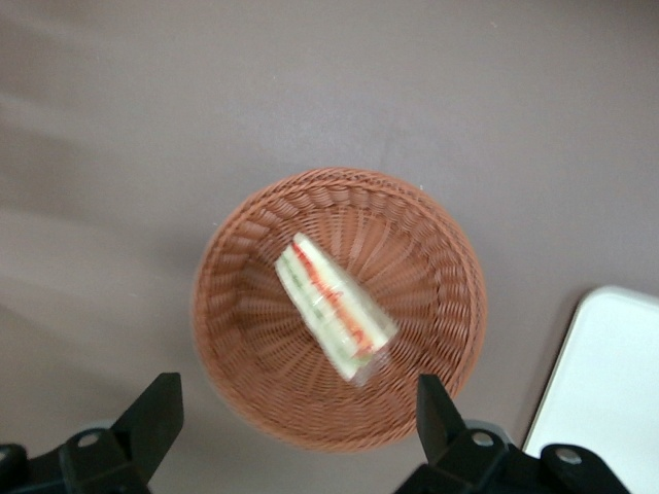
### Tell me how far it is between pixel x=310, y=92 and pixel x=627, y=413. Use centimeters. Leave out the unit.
52

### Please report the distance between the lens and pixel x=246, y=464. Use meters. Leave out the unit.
0.48

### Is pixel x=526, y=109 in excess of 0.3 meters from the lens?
yep

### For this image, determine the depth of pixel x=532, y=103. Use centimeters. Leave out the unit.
42

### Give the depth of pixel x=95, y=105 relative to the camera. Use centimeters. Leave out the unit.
42

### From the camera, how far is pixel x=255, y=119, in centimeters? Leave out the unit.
43

